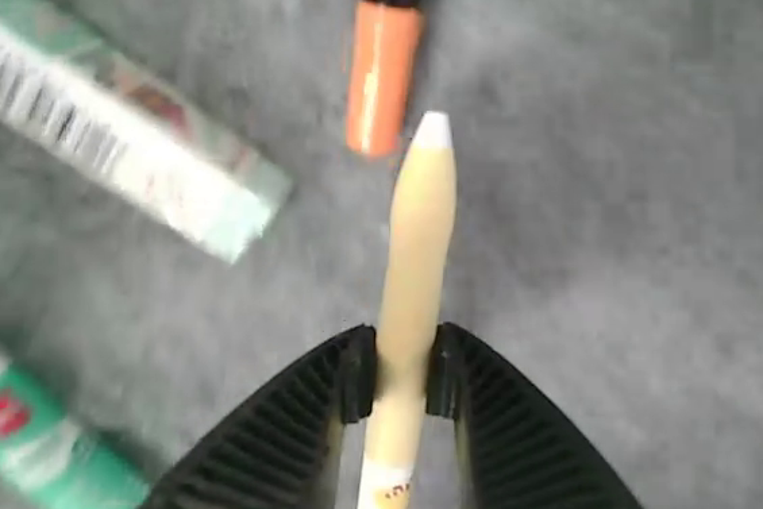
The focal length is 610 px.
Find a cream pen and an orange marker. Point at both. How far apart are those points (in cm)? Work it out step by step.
Cream pen: at (413, 246), depth ~ 11.2 cm
Orange marker: at (382, 72), depth ~ 10.3 cm
Difference in the image plane ~ 3.0 cm
Depth difference = 11.2 - 10.3 = 0.9 cm
Distance = sqrt(difference in the image plane**2 + depth difference**2) = sqrt(3.0**2 + 0.9**2) = 3.1 cm
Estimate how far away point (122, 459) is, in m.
0.158
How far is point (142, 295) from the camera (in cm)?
13.7
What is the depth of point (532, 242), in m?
0.128
